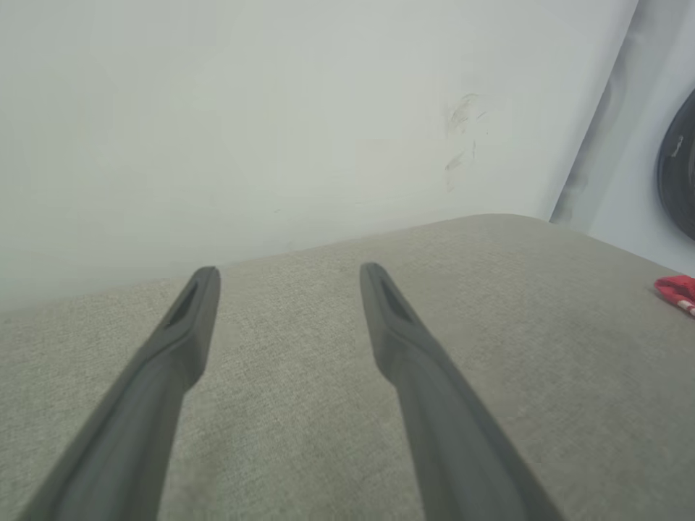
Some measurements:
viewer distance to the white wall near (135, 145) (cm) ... 36
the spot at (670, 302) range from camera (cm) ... 34
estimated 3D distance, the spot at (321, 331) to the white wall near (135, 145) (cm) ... 31
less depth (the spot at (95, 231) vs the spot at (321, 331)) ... spot at (321, 331)
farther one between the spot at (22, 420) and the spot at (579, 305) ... spot at (579, 305)
